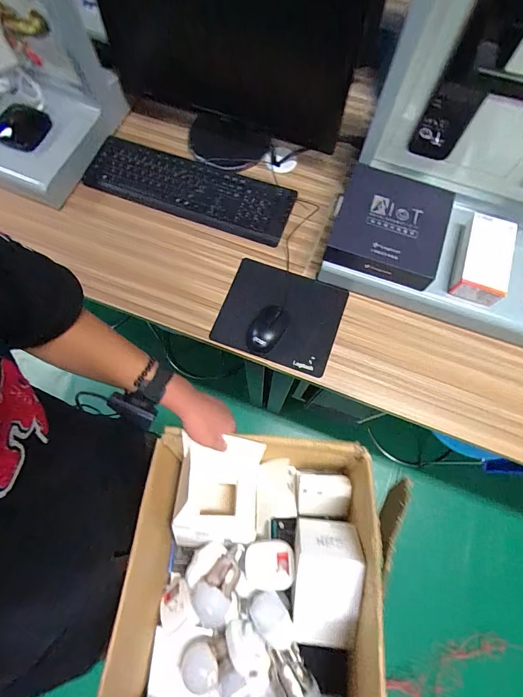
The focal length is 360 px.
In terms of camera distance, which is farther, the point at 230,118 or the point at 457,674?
the point at 457,674

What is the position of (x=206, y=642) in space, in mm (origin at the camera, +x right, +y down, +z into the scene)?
(-86, 455, 561)

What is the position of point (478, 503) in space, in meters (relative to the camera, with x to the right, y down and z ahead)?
(0.834, 0.599, 1.394)

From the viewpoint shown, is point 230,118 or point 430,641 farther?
point 430,641

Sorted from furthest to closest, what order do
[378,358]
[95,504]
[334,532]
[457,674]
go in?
[457,674], [378,358], [334,532], [95,504]

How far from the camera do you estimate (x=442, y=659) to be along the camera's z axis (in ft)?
3.973

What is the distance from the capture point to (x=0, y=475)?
0.232 m

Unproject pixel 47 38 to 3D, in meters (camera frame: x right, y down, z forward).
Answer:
(-0.421, -0.610, 0.711)

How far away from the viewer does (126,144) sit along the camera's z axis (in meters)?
0.845

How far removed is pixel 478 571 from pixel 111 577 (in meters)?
1.441

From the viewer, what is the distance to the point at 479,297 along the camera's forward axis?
67.0 centimetres

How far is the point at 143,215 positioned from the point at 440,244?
2.053ft

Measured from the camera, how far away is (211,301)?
2.472 ft

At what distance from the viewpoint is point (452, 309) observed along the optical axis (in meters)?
0.706

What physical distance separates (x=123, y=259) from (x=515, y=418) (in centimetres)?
86.0

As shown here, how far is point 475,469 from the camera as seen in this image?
137.7 centimetres

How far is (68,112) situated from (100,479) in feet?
2.804

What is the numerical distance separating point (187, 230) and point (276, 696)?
862 mm

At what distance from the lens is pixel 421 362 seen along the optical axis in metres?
0.722

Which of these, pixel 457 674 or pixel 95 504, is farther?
pixel 457 674

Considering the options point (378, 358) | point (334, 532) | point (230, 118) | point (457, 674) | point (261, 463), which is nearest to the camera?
point (334, 532)

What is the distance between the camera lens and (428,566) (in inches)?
54.55

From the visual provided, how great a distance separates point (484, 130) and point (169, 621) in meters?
0.969
